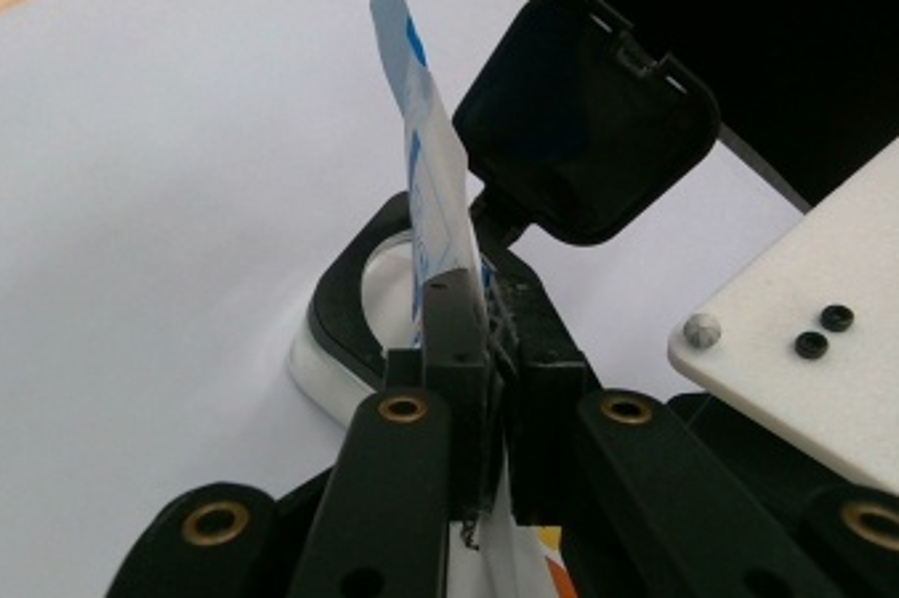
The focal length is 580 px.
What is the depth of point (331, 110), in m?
0.320
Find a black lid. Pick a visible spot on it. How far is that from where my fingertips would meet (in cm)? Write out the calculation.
Where the fingertips would meet: at (472, 321), depth: about 11.2 cm
Black lid: at (586, 118), depth: about 18.9 cm
Ahead = object depth - fingertip depth = 18.9 - 11.2 = 7.7 cm
Right of the fingertips: about 4.4 cm
Down from the fingertips: about -6.5 cm
Distance = sqrt(ahead^2 + right^2 + down^2) = sqrt(7.7^2 + 4.4^2 + (-6.5)^2) = 11.0 cm
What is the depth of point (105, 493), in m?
0.222
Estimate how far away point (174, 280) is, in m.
0.259
